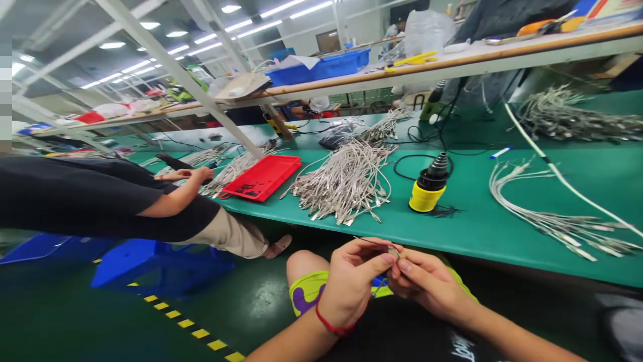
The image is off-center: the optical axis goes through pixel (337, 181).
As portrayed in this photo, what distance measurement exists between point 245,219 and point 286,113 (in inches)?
90.12

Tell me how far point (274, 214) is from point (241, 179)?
14.60 inches

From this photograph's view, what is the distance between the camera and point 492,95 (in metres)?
0.91

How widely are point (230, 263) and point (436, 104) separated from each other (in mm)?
2082

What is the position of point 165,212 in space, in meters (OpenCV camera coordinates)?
(-0.557, 0.135, 0.511)

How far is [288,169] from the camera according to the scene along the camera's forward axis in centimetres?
81.6

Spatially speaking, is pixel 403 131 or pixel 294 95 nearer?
pixel 294 95

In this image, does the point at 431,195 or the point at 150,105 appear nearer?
the point at 431,195

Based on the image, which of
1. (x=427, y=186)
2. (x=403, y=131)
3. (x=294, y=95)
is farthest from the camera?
(x=403, y=131)

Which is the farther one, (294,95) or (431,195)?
(294,95)

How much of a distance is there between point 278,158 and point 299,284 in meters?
0.72

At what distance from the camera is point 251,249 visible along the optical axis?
927 mm

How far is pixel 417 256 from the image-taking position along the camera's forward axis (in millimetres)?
214

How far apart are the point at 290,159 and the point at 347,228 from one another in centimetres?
54.8

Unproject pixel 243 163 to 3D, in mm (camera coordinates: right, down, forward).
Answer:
(-583, -142, 972)

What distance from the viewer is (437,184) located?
0.40m

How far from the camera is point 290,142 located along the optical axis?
1149 mm

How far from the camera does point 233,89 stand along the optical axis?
59.5 cm

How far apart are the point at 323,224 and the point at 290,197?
237 mm

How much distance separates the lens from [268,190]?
0.71 m

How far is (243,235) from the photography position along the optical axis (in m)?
0.85

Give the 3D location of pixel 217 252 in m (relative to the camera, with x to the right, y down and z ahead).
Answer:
(-0.927, 0.734, 1.218)

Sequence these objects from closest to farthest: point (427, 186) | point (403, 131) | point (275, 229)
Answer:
point (427, 186), point (403, 131), point (275, 229)
